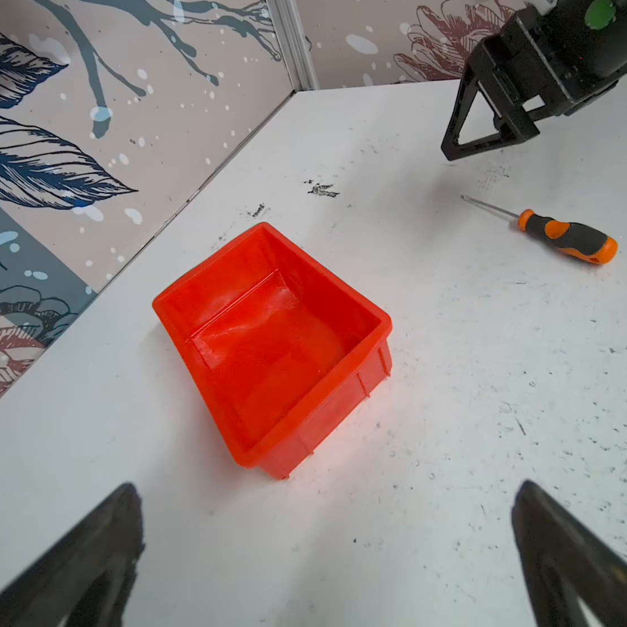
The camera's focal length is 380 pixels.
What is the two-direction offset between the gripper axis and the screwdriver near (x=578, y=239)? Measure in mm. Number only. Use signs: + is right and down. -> (215, 24)
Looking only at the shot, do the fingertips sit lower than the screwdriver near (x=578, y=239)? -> yes
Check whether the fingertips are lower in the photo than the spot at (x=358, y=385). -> yes
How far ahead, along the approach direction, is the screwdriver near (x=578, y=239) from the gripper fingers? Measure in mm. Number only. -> 230
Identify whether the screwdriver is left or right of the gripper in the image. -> right
